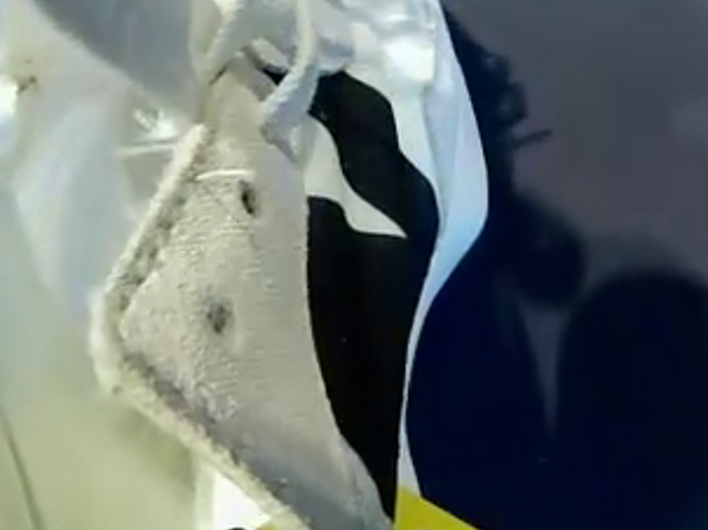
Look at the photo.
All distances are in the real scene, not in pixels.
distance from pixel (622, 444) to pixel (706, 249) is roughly 7 centimetres
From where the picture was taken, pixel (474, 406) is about 17 centimetres away.
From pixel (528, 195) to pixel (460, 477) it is 11 centimetres.
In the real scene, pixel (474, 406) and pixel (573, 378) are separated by 4 centimetres, point to point.
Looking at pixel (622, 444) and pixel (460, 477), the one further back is pixel (460, 477).
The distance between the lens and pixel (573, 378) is 16 centimetres.
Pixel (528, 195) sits 17 centimetres from the camera.
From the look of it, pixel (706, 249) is 14 centimetres from the camera.
